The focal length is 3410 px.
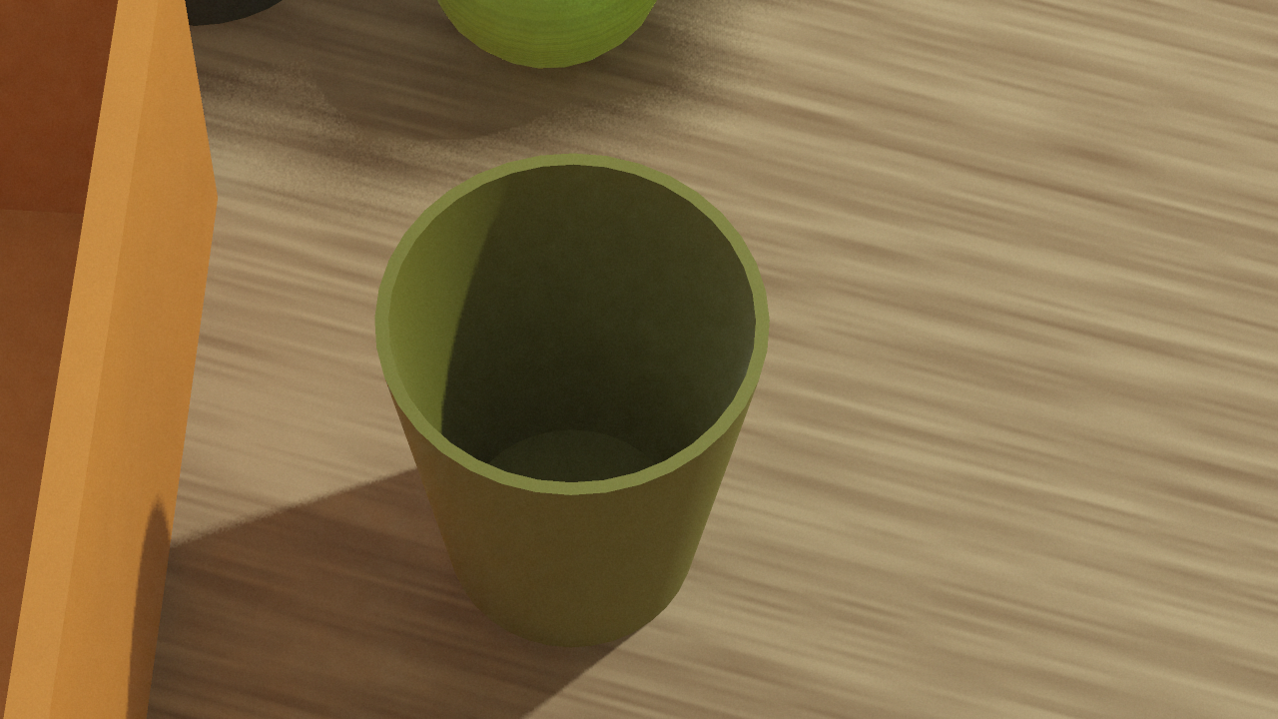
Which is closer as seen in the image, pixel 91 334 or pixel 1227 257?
pixel 91 334

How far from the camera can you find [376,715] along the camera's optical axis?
813 mm

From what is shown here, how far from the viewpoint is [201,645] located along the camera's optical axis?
0.821 metres

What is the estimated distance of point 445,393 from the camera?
803 mm

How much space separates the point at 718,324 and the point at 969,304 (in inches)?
4.55

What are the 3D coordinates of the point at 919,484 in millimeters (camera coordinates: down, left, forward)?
(31, -69, 846)

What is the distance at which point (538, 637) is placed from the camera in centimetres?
81.9

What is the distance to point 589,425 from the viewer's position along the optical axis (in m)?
0.846

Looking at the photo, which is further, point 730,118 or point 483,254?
point 730,118

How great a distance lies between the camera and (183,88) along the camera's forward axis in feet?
2.667

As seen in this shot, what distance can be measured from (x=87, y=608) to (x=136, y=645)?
0.071 m

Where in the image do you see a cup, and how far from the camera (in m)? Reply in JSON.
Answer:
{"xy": [571, 382], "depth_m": 0.832}

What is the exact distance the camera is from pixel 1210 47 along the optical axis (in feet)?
2.994

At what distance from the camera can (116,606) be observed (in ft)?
2.486

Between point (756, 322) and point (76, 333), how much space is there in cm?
14.7

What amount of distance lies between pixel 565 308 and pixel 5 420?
0.485 ft

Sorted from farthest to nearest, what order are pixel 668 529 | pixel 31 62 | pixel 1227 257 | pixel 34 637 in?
pixel 1227 257
pixel 31 62
pixel 668 529
pixel 34 637

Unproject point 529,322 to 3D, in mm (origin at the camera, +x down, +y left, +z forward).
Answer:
(-9, 26, 809)
